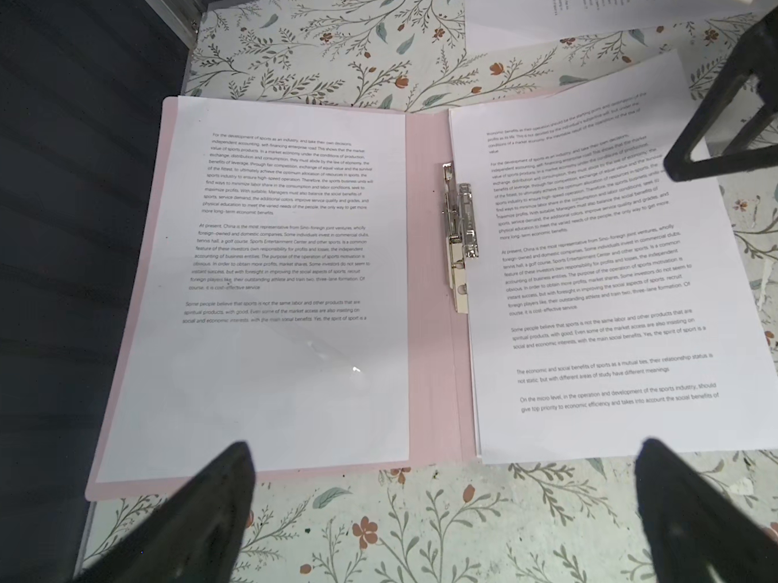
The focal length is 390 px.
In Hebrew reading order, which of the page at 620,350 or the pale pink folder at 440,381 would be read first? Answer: The page
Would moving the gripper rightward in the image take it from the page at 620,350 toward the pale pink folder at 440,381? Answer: No
